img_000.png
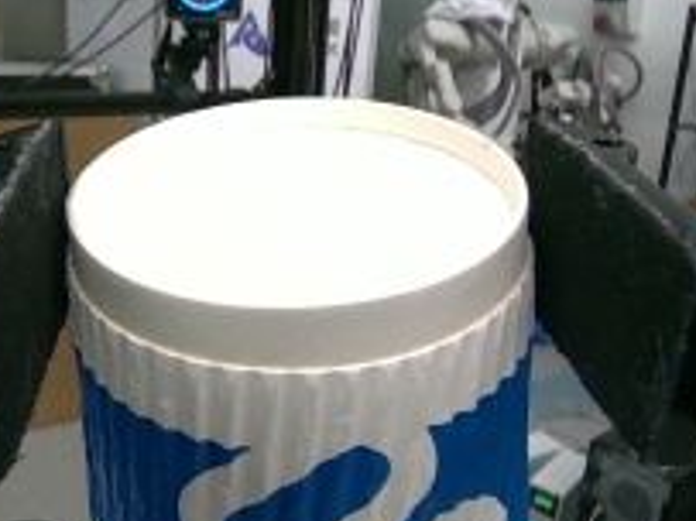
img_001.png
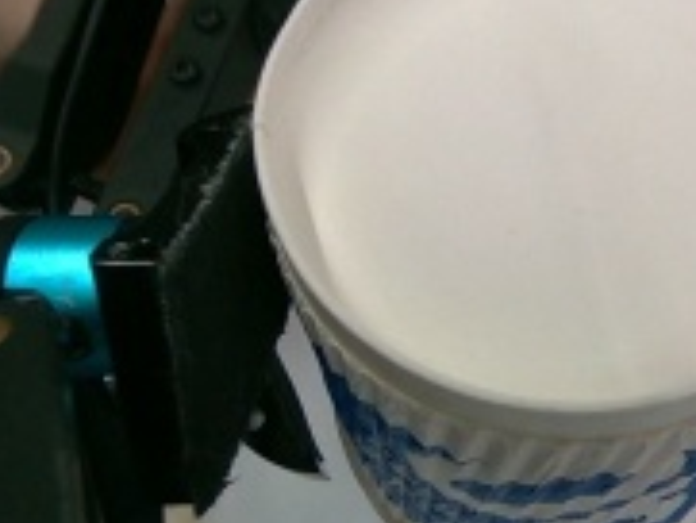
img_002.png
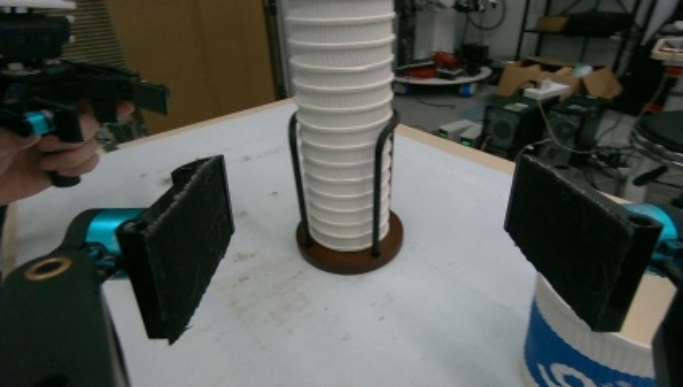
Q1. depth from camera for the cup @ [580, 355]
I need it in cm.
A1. 16.7 centimeters.

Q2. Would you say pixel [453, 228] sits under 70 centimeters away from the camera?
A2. Yes.

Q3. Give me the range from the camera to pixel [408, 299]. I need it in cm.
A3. 28.5 centimeters.

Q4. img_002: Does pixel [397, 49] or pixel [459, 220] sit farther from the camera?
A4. Pixel [397, 49].

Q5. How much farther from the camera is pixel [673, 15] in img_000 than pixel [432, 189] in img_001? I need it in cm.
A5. 319.0 centimeters.

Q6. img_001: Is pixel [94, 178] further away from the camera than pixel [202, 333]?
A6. Yes.

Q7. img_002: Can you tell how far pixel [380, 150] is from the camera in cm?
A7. 25.9 centimeters.

